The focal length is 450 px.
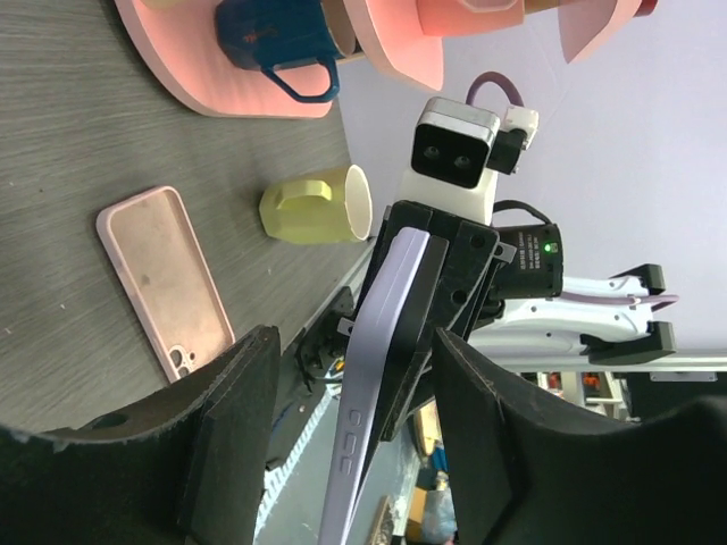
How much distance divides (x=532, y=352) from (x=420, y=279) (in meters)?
0.734

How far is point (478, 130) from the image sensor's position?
230 mm

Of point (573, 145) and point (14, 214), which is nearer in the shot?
point (14, 214)

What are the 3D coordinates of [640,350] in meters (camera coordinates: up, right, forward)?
(-0.079, 0.289, 0.464)

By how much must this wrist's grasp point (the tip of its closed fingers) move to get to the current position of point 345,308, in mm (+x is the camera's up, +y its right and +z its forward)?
(-34, -26, 557)

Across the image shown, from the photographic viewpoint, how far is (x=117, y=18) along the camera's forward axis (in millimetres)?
336

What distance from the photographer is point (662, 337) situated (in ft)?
1.449

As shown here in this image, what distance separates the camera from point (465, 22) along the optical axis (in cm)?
46.5

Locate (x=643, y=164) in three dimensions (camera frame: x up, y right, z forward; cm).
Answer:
(17.9, 45.1, 71.3)

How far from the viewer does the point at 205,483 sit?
0.066 m

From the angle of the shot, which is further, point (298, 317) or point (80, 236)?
point (298, 317)

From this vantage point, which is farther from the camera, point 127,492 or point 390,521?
point 390,521

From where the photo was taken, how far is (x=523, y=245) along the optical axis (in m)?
0.328

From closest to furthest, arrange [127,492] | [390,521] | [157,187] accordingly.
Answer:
[127,492] < [157,187] < [390,521]

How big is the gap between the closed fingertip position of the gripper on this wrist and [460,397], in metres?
0.064

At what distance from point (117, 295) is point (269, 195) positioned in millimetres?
214

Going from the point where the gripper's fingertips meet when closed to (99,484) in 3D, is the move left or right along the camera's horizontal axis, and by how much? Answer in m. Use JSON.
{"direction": "left", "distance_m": 0.024}

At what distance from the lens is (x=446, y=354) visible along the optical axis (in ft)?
0.350

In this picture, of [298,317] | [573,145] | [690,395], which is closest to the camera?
[298,317]

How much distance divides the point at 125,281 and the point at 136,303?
1.9 centimetres

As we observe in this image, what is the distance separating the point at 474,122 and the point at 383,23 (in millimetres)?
157

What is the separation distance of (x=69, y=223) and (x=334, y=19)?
26.3cm

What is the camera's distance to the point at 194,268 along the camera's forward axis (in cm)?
39.3

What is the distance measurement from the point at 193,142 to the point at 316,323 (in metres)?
0.294

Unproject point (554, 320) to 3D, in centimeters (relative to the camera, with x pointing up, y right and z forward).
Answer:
(-4.5, 18.5, 43.2)

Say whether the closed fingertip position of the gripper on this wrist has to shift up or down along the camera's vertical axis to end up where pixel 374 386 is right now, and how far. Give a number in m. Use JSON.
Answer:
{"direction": "down", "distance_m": 0.019}

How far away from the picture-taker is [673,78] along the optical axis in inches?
25.72
